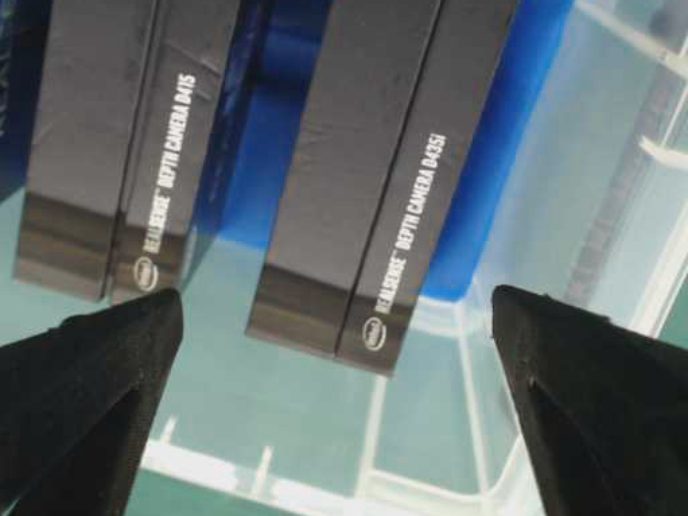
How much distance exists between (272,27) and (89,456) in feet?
0.825

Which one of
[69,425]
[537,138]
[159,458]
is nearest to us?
[69,425]

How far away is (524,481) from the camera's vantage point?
251 mm

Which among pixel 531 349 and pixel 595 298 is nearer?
pixel 531 349

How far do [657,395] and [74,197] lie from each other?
22.3 cm

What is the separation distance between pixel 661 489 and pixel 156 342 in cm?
8.7

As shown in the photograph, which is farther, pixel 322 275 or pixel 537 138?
pixel 537 138

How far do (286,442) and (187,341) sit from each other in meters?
0.056

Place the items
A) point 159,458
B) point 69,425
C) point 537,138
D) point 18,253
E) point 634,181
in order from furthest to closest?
point 537,138, point 18,253, point 159,458, point 634,181, point 69,425

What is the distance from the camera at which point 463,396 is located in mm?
319

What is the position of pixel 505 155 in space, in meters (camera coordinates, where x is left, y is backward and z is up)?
(-0.065, -0.354, 0.041)

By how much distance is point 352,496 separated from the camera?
0.256 meters

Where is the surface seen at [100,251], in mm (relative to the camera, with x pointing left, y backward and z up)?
(80, -286, 2)

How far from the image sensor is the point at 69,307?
318 mm

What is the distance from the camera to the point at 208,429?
0.874 ft

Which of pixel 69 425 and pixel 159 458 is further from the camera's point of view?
pixel 159 458

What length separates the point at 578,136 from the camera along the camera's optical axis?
0.287 metres

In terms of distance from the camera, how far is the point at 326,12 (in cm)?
34.4

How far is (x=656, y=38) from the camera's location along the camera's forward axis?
0.239 meters

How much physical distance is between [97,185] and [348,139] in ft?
0.267

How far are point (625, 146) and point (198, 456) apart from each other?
150mm

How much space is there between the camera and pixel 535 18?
333 mm

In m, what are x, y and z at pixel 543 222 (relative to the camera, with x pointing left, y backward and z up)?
(-0.068, -0.302, 0.012)
